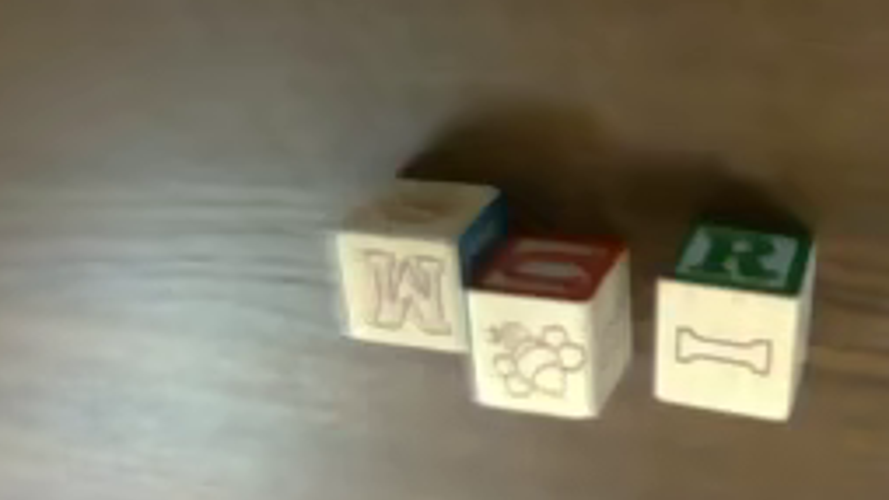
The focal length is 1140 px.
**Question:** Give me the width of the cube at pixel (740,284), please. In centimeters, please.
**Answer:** 3.0 cm

